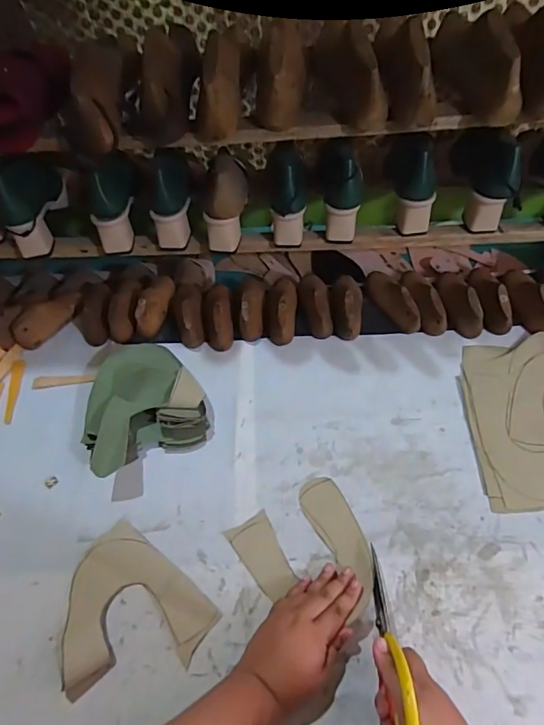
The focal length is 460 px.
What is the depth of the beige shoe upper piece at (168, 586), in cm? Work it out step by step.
Endpoints: (124, 521), (72, 701)
Physical span ≈ 21.6 cm
Span in the image = √((124 - 72)² + (701 - 521)²) = 187 px
Depth = focal length × physical span / span in the image = 460 × 21.6 / 187 = 53.1 cm
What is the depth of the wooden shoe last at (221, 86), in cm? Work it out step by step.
Endpoints: (228, 32), (215, 141)
Physical span ≈ 13.7 cm
Span in the image = √((228 - 215)² + (141 - 32)²) = 110 px
Depth = focal length × physical span / span in the image = 460 × 13.7 / 110 = 57.3 cm
